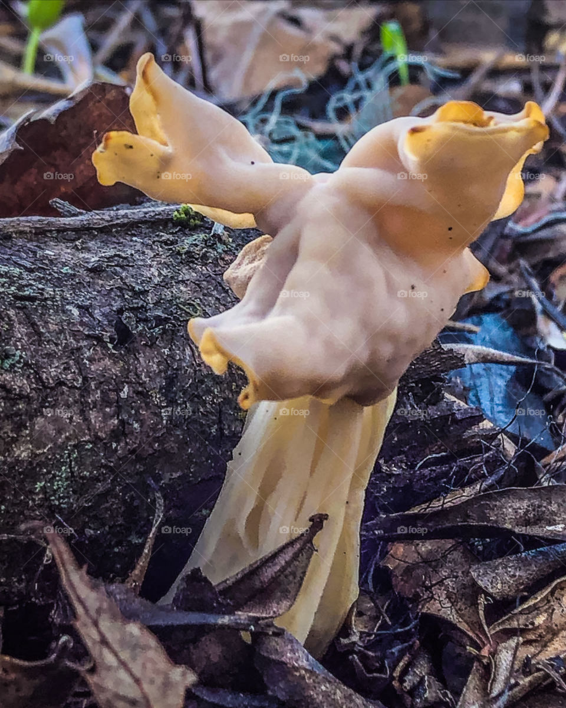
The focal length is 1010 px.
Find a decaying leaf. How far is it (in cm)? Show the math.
Location: (273, 576)
Endpoints: (237, 609), (328, 517)
Span in the image = √((328 - 237)² + (609 - 517)²) = 129 px
True span ≈ 1.8 cm
Depth = focal length · true span / span in the image = 1010 · 1.8 / 129 = 14.1 cm
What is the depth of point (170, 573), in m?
0.152
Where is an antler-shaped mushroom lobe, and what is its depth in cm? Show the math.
Location: (192, 153)
Endpoints: (109, 132), (296, 198)
Span in the image = √((296 - 109)² + (198 - 132)²) = 198 px
True span ≈ 2.6 cm
Depth = focal length · true span / span in the image = 1010 · 2.6 / 198 = 13.3 cm
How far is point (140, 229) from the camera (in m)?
0.171
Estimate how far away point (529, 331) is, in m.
0.231
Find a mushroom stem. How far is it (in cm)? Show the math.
Location: (293, 491)
Endpoints: (278, 623), (318, 400)
Span in the image = √((318 - 278)² + (623 - 400)²) = 227 px
True span ≈ 3.3 cm
Depth = focal length · true span / span in the image = 1010 · 3.3 / 227 = 14.7 cm
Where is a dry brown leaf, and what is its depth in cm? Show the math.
Location: (438, 581)
Endpoints: (395, 543), (485, 637)
Span in the image = √((485 - 395)² + (637 - 543)²) = 130 px
True span ≈ 2.0 cm
Depth = focal length · true span / span in the image = 1010 · 2.0 / 130 = 15.5 cm
